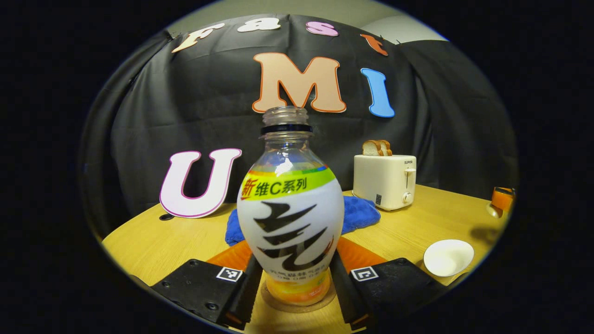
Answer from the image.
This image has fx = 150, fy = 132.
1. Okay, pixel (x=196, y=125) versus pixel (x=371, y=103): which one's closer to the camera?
pixel (x=196, y=125)
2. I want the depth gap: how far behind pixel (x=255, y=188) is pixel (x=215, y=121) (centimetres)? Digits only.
49.8
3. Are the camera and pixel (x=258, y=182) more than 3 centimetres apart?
Yep.
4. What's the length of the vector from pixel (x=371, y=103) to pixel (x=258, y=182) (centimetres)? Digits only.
84.3
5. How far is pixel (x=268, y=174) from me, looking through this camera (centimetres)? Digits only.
8.4
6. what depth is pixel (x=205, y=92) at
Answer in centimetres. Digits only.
52.6
